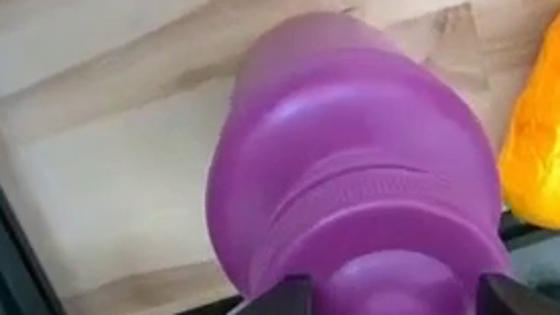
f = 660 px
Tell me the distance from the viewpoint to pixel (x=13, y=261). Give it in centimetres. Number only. 28.6
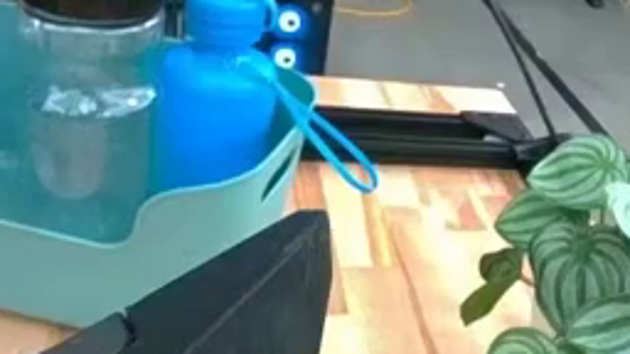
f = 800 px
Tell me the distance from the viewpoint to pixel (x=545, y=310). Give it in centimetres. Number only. 44.1
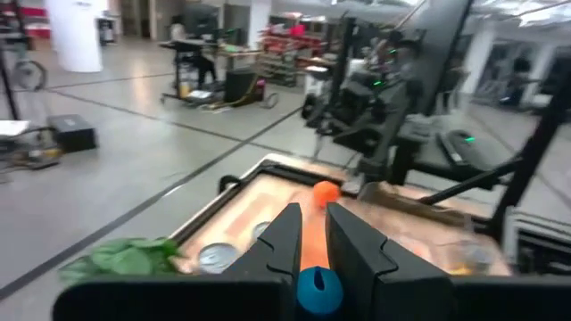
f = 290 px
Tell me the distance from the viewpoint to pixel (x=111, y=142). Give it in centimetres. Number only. 294.5
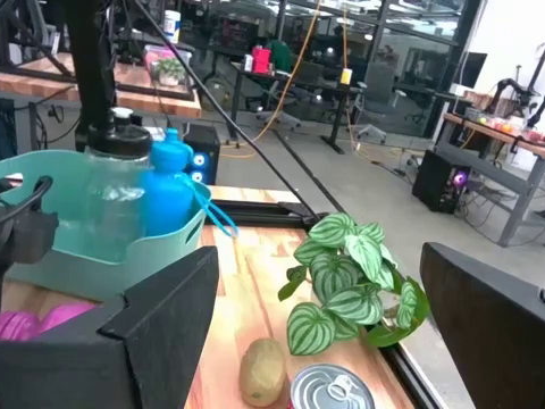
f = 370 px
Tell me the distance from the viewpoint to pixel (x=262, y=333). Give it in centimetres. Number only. 47.0
